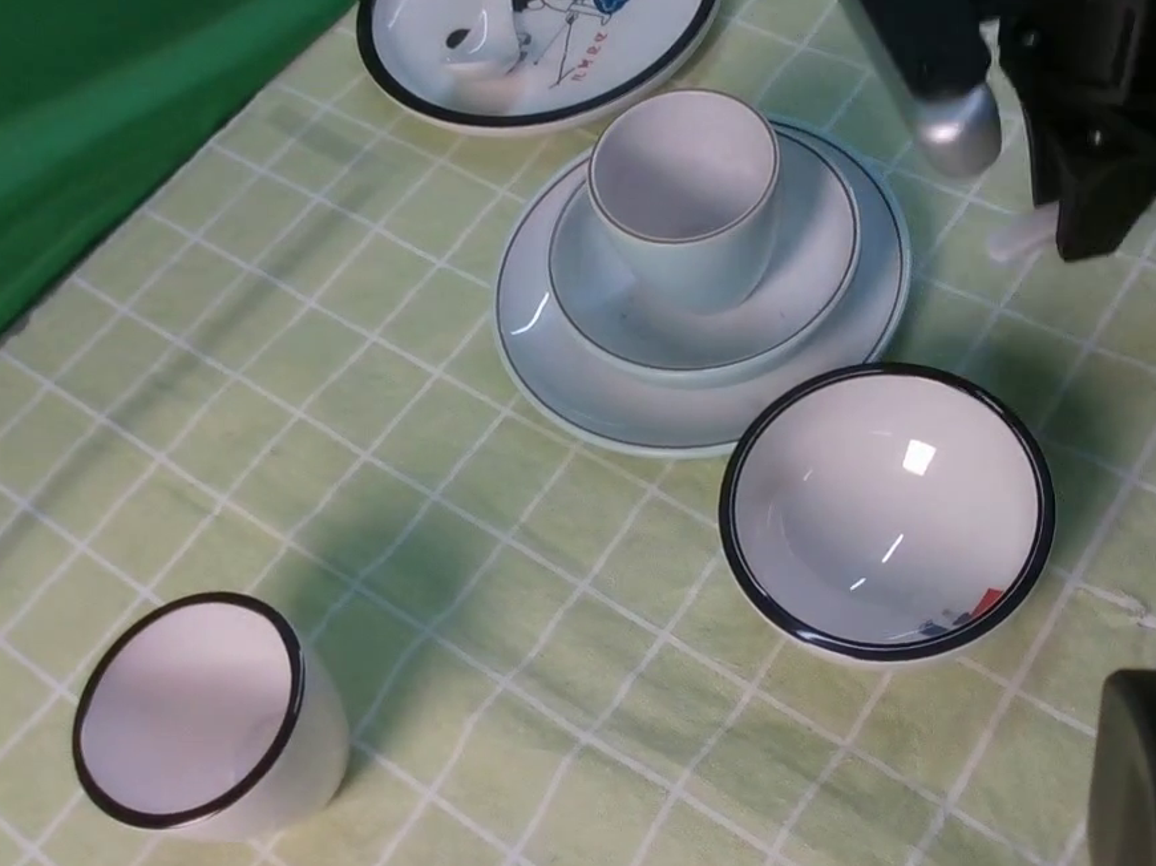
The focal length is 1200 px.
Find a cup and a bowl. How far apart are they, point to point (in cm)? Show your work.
Cup: at (211, 735), depth ≈ 41.8 cm
Bowl: at (885, 505), depth ≈ 44.1 cm
Offset across the image ≈ 24.9 cm
Depth offset = 44.1 − 41.8 = 2.3 cm
Total distance = √(offset across the image² + depth offset²) = √(24.9² + 2.3²) = 25.0 cm
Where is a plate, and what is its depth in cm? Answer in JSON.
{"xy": [613, 11], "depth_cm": 61.6}
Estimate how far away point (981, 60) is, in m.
0.34
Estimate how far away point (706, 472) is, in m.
0.48
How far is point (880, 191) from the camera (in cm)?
51.8
